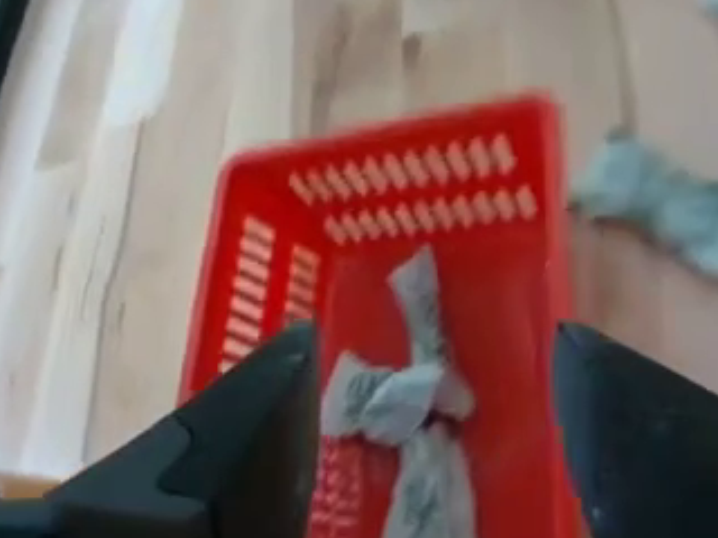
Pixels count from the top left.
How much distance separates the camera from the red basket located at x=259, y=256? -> Approx. 24.5cm.
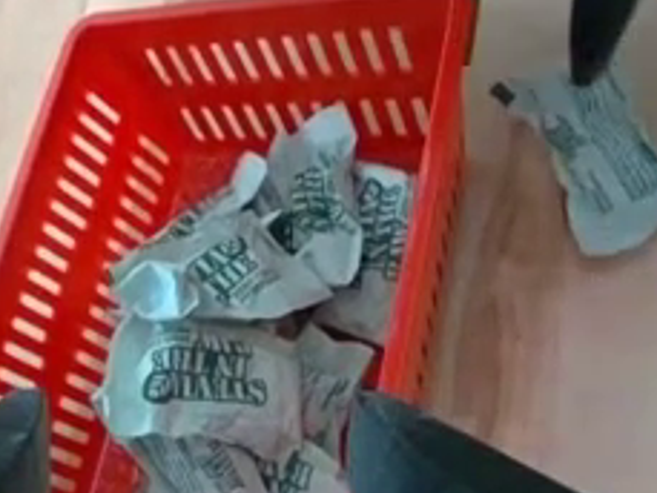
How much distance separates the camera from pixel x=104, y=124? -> Approx. 26.5cm.
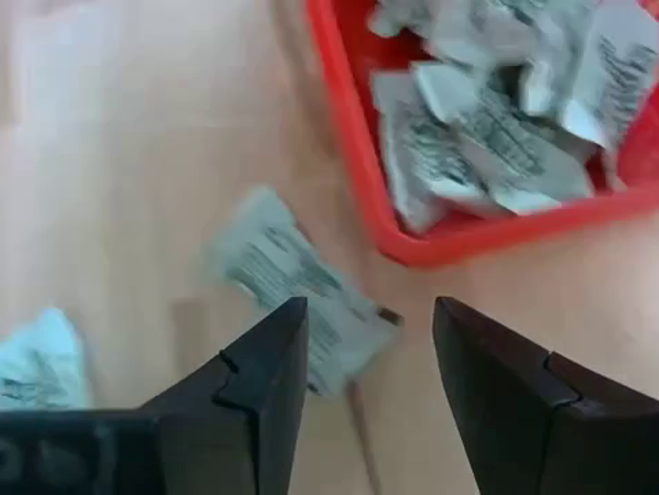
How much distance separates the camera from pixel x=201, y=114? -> Approx. 15.2cm.
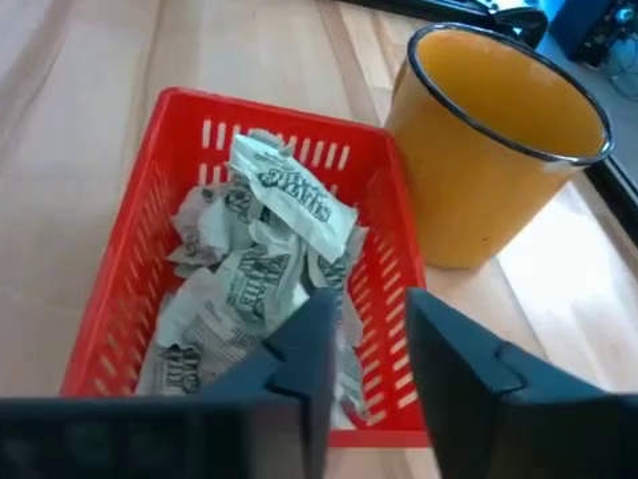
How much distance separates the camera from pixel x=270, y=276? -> Approx. 16.8cm.
